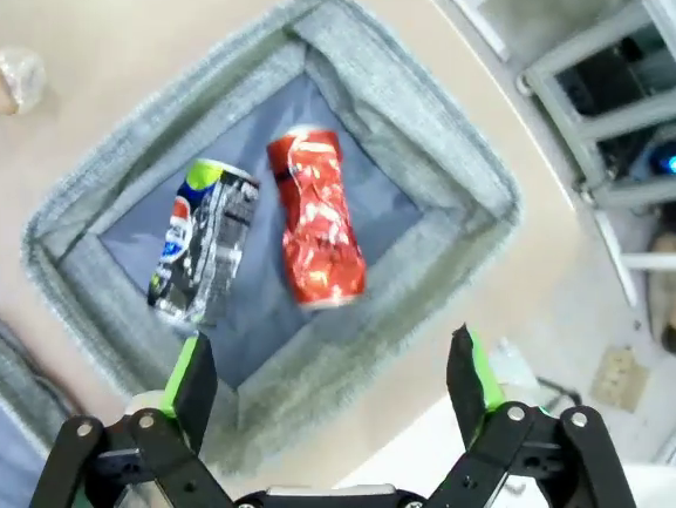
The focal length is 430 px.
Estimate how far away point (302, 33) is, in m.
0.280
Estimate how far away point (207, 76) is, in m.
0.252
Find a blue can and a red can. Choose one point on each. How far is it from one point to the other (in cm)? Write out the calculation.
Blue can: pixel (203, 243), depth ≈ 26.8 cm
Red can: pixel (316, 232), depth ≈ 28.9 cm
Difference across the image ≈ 7.4 cm
Depth difference = 28.9 − 26.8 = 2.1 cm
Straight-line distance = √(difference across the image² + depth difference²) = √(7.4² + 2.1²) = 7.7 cm
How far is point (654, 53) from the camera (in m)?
1.214
